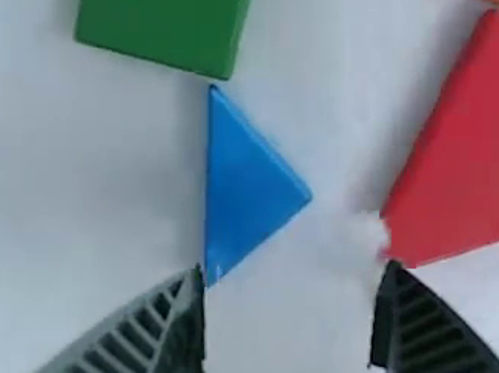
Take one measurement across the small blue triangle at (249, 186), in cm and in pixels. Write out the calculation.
Physical size ≈ 2.4 cm
Endpoints: (206, 185), (308, 188)
Size in pixels = √((308 − 206)² + (188 − 185)²) = 102 px
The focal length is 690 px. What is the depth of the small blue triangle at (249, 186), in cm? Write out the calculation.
Depth = focal length × physical size ÷ size in pixels = 690 × 2.4 ÷ 102 = 16.2 cm
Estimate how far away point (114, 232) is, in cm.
17.1
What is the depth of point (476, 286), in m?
0.167
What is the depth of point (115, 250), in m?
0.172
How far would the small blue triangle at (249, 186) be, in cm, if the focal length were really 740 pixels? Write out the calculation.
Depth = focal length × physical size ÷ size in pixels = 740 × 2.4 ÷ 102 = 17.4 cm
